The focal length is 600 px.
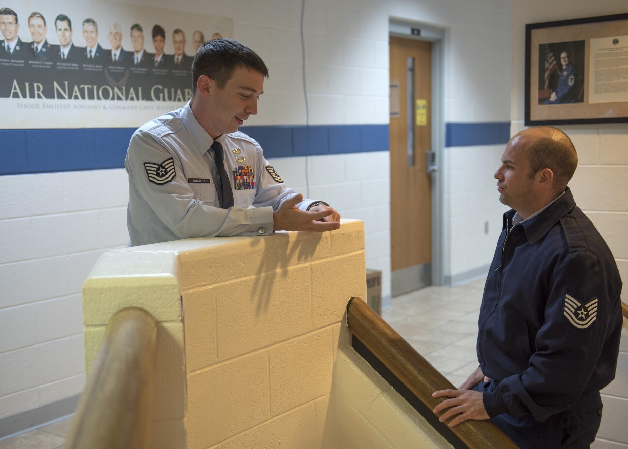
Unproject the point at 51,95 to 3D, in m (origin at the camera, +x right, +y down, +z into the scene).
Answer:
(-1.28, -0.63, 2.92)

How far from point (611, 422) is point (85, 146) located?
2787mm

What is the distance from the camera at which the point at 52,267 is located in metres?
3.02

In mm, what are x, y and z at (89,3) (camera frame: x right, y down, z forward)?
(-1144, -1124, 3039)

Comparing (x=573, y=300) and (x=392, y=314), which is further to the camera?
(x=392, y=314)

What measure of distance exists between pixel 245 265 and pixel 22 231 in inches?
77.9

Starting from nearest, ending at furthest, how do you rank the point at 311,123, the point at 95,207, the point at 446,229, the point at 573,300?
1. the point at 573,300
2. the point at 95,207
3. the point at 311,123
4. the point at 446,229

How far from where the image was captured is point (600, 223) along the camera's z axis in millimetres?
2586

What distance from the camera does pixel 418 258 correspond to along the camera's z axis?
5.85 metres

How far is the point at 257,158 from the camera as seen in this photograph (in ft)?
6.70

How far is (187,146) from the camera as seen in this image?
5.81 ft

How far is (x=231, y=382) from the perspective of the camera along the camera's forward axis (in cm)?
136

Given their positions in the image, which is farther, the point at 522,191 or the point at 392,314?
the point at 392,314

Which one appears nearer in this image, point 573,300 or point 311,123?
point 573,300

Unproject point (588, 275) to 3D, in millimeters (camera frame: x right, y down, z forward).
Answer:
(641, 118, 1403)

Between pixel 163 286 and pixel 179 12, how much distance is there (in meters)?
2.87

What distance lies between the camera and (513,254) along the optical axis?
1.61 m

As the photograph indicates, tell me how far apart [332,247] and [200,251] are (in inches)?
19.1

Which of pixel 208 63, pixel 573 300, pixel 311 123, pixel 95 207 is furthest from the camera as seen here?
pixel 311 123

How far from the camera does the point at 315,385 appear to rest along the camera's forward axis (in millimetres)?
1630

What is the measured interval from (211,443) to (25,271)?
2.00 metres

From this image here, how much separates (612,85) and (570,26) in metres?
0.30

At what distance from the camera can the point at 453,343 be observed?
4.28 meters
